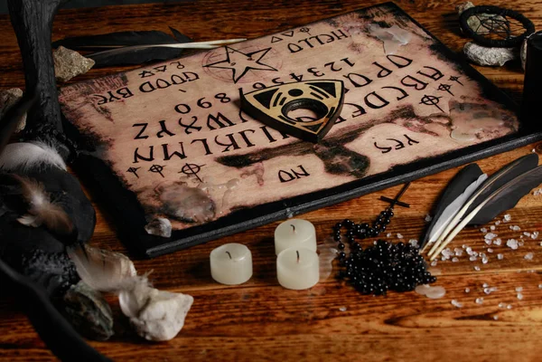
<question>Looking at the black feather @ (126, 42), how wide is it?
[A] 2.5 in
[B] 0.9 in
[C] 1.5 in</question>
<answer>C</answer>
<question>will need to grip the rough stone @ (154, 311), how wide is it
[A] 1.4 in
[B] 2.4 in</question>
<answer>B</answer>
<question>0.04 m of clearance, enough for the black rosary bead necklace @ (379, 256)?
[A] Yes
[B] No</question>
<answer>B</answer>
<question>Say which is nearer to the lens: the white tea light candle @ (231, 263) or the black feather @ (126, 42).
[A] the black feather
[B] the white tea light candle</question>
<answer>B</answer>
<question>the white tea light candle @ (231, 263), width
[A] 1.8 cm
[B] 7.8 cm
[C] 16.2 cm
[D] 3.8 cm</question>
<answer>D</answer>
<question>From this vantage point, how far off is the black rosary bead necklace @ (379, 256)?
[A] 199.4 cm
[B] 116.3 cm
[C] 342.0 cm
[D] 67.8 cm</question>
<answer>B</answer>
